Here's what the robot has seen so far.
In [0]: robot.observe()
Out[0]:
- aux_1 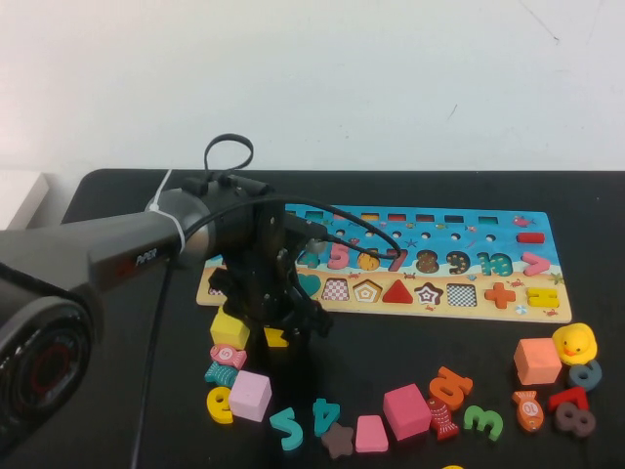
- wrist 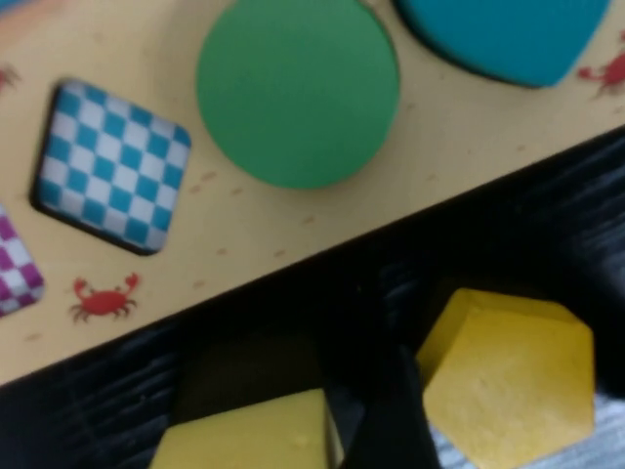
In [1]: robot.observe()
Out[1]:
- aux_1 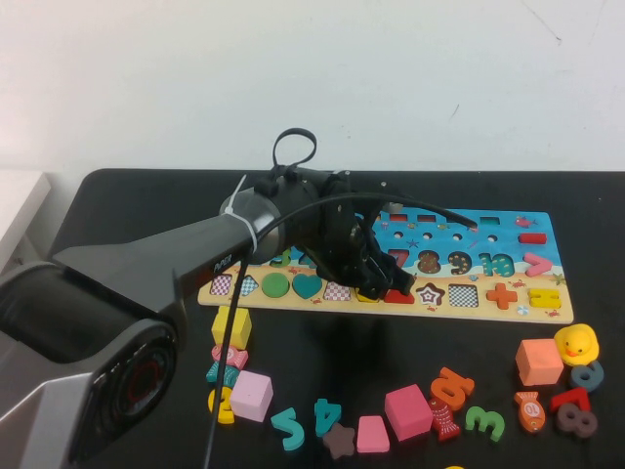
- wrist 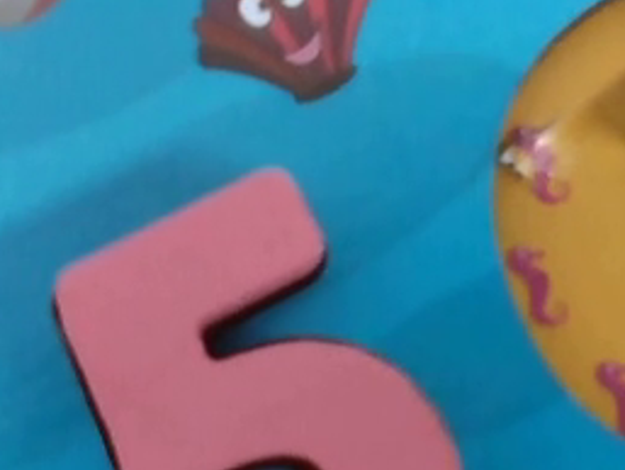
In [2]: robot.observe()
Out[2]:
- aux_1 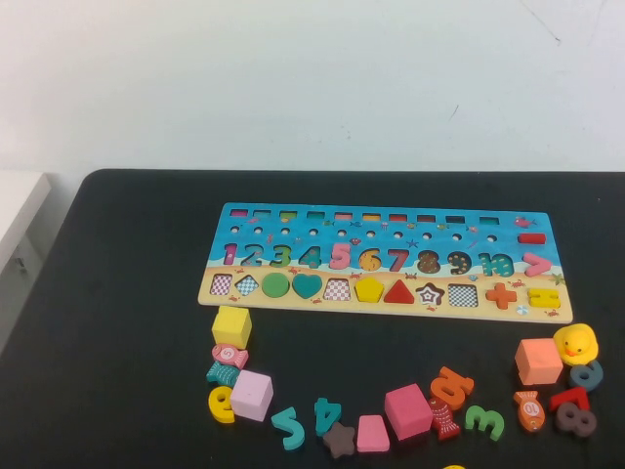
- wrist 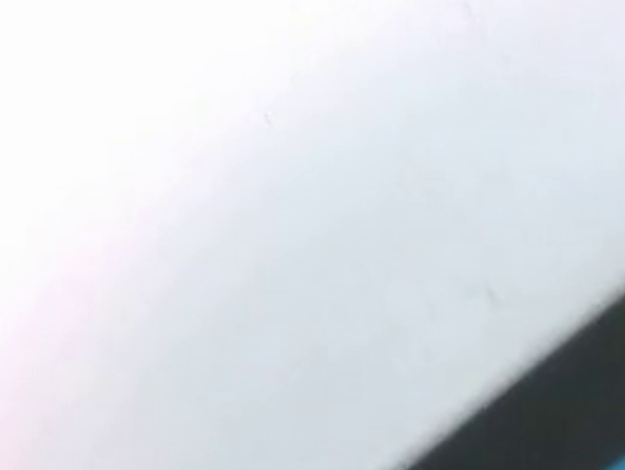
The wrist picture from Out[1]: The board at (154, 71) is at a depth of 12.1 centimeters.
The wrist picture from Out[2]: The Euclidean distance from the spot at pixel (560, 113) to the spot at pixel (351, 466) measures 20.6 centimeters.
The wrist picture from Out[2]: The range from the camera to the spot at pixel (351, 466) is 73.9 centimeters.
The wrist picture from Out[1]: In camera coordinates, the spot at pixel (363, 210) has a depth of 12.0 centimeters.
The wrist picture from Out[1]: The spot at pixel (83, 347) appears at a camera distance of 11.3 centimeters.
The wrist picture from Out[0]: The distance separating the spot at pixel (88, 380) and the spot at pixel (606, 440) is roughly 12.9 centimeters.
